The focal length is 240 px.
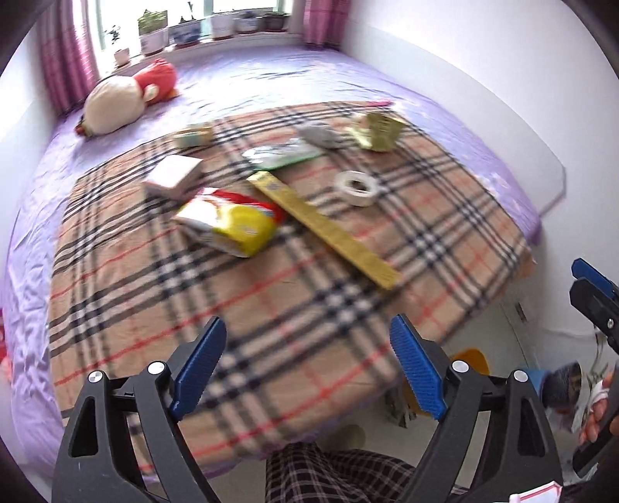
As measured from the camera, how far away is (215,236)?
169 millimetres

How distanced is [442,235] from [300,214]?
14.5 cm

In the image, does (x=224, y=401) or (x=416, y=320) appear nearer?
(x=224, y=401)

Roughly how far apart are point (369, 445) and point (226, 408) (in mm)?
877

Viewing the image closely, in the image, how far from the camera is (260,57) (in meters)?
1.136

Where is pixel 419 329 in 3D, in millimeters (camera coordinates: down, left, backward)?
(57, -84, -159)

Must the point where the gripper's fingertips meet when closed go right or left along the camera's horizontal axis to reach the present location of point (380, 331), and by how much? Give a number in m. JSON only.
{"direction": "right", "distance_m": 0.051}

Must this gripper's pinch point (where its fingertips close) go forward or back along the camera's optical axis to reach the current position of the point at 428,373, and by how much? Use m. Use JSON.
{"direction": "back", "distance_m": 0.062}

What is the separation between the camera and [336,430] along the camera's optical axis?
0.689 m

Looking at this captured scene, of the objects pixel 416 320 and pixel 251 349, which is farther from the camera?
pixel 416 320

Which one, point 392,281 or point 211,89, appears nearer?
point 392,281

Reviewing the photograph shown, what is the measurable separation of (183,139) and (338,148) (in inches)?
7.68

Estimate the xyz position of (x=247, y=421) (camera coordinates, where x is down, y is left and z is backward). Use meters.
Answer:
(0.102, 0.038, -0.117)

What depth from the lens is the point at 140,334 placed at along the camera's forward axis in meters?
0.135

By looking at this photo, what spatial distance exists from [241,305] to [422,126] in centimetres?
109.4

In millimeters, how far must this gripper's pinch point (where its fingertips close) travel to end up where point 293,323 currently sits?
29

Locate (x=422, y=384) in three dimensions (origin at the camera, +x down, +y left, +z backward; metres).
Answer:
(0.047, -0.042, -0.070)

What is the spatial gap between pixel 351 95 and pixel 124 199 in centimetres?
110.8

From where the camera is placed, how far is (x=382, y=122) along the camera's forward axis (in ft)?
0.867

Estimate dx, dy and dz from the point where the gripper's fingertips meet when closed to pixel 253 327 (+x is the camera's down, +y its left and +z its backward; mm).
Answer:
(14, 36, -20)

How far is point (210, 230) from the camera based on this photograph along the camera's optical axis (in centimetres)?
16.7

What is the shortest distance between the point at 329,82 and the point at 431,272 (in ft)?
4.070

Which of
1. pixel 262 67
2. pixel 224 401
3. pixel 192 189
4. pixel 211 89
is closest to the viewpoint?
pixel 224 401

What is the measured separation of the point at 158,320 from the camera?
0.143 metres

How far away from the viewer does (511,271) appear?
0.200 m

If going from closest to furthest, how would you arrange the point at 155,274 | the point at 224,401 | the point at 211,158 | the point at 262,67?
the point at 224,401 → the point at 155,274 → the point at 211,158 → the point at 262,67

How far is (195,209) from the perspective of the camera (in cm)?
17.9
